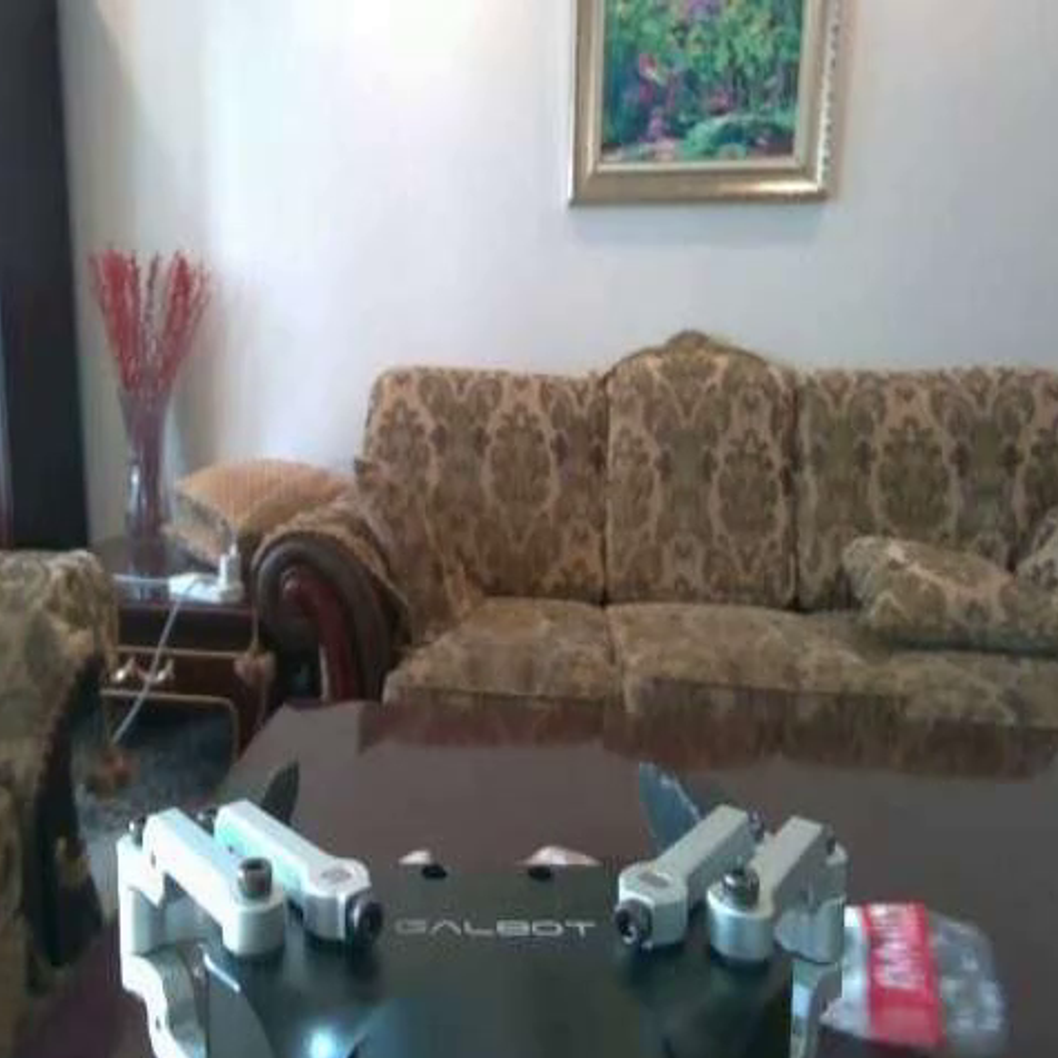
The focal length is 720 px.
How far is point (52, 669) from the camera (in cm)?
116.9
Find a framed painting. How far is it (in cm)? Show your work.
Pixel: (704, 101)
Edges: (575, 101), (834, 101)
Apparent size = 834 - 575 = 259 px
Real size ~ 76.9 cm
Depth = focal length * real size / apparent size = 720 * 76.9 / 259 = 213.8 cm
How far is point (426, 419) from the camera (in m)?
2.156
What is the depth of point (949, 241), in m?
2.172
